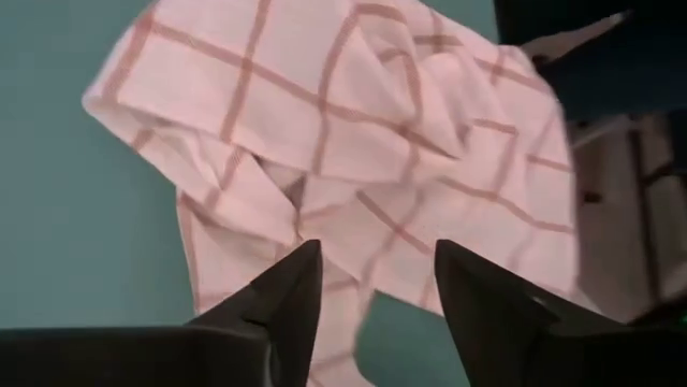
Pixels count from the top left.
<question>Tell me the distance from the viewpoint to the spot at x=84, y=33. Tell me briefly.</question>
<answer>Depth: 18.9 cm.</answer>
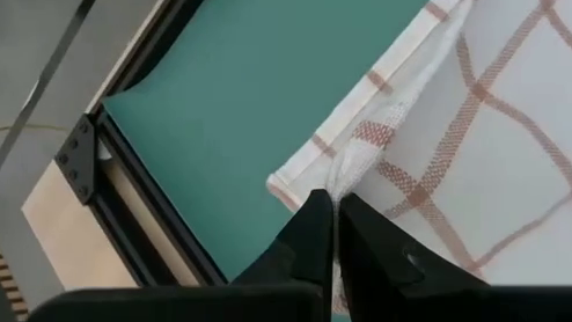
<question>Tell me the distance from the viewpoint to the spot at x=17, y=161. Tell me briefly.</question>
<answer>Depth: 184.5 cm.</answer>
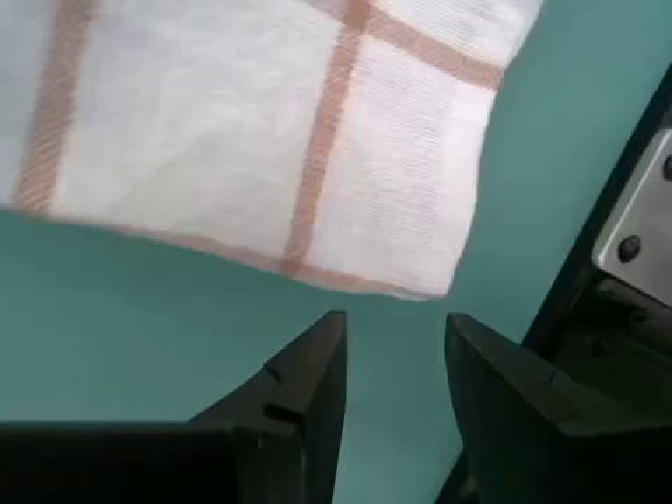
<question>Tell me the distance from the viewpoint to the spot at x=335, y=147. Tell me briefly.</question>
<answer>Depth: 11.5 cm.</answer>
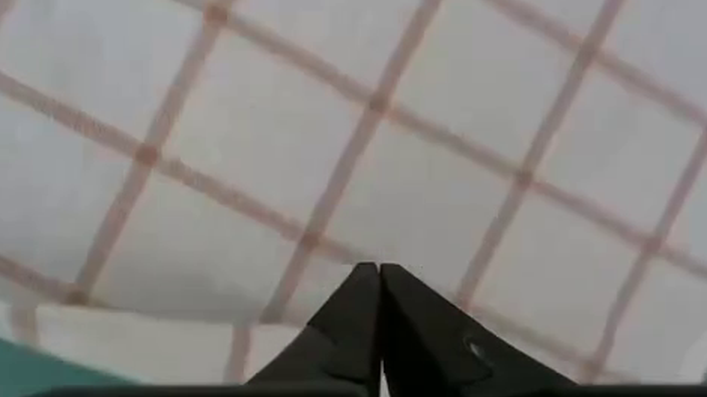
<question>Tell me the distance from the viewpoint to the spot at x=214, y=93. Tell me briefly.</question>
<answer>Depth: 17.2 cm.</answer>
